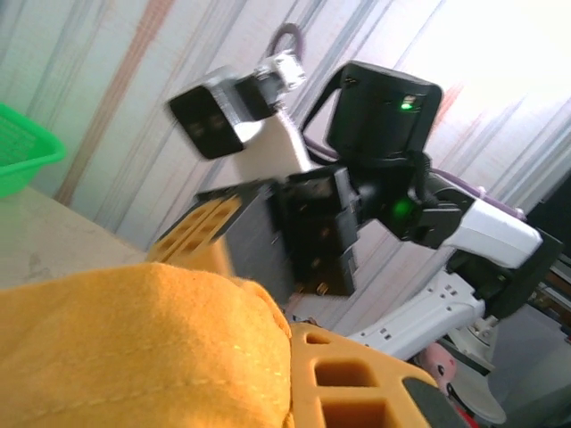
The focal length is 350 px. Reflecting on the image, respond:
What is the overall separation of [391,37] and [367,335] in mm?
511

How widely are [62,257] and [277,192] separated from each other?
0.485 metres

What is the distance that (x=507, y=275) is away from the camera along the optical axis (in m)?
0.418

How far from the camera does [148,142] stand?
2.199 feet

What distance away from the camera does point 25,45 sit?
61.1 centimetres

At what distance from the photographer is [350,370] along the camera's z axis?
7.2 cm

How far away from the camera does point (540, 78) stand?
64.0 centimetres

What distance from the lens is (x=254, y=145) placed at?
200 millimetres

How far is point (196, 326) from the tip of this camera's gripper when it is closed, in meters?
0.044

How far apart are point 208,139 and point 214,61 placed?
50.2 centimetres

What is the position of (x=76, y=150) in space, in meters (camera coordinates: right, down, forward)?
(-0.400, -0.120, 0.671)

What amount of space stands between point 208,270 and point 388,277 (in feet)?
2.265

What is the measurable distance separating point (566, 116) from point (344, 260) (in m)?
0.738

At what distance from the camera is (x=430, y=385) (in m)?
0.061

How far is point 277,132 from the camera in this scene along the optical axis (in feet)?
0.630

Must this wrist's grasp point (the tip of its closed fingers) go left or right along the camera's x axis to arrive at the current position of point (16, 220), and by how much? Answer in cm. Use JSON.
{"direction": "left", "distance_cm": 41.0}

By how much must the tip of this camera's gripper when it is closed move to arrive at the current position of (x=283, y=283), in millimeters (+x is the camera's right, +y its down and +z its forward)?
(0, 2, 83)

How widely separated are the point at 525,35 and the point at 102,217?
87.7cm

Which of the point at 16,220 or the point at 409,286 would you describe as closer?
the point at 16,220

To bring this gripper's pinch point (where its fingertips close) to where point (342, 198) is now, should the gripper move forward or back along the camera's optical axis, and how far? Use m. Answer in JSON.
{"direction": "forward", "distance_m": 0.080}

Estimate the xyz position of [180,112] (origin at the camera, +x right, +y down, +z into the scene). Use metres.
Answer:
(-0.054, -0.053, 0.186)

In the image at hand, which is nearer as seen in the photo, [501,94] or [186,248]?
[186,248]

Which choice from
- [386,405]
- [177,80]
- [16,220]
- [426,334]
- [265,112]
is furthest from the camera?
[177,80]

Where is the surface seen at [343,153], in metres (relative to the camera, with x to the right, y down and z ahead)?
(0.042, -0.040, 0.239)

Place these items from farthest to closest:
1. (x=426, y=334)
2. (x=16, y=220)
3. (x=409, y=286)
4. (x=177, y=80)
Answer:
(x=409, y=286), (x=177, y=80), (x=16, y=220), (x=426, y=334)

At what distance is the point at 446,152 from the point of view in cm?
68.3
